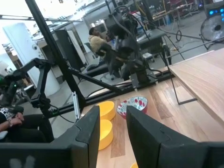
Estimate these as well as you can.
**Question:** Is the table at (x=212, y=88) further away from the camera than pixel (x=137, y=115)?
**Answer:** yes

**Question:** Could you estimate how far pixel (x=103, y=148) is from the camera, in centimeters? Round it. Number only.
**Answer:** 49

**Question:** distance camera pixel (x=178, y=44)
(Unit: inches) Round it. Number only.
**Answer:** 152

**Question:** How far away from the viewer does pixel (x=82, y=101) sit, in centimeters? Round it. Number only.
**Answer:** 85

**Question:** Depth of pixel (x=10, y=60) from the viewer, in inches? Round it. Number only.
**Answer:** 165

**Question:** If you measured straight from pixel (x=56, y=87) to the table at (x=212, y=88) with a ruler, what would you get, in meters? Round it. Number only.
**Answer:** 4.11

